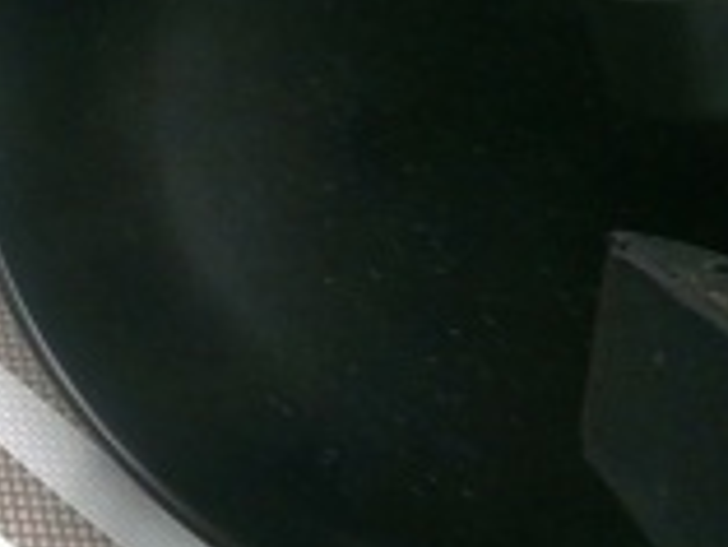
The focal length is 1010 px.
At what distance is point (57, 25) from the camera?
0.191m

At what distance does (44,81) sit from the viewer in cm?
18.4

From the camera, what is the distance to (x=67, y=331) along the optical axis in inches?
6.18

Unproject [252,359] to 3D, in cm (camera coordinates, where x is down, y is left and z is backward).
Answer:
(1.6, 2.1, -18.5)

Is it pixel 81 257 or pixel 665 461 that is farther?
pixel 81 257

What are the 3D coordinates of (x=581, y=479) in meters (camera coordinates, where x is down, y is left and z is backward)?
(0.038, -0.039, -0.199)

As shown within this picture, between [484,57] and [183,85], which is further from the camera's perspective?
[484,57]

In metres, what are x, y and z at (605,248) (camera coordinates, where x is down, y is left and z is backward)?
(-0.006, -0.050, -0.231)

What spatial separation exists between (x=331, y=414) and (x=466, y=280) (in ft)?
0.148

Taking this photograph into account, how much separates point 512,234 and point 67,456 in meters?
0.105

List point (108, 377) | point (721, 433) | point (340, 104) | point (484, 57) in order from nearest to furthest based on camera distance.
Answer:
point (721, 433) < point (108, 377) < point (340, 104) < point (484, 57)

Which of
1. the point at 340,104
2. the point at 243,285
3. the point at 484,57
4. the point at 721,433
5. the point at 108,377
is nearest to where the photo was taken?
the point at 721,433

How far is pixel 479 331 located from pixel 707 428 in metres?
0.120

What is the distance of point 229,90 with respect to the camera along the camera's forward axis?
0.212 meters

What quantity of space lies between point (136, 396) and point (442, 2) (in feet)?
0.439

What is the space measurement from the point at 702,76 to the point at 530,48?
0.390 feet

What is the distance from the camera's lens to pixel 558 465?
0.652ft

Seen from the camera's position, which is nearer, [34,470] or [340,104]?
[34,470]

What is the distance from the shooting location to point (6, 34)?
17.9cm

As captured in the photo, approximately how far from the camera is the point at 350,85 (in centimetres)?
22.6

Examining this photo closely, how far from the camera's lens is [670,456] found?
0.306 ft

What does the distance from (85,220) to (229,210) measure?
3.1 cm

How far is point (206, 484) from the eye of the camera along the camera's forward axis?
0.156 metres
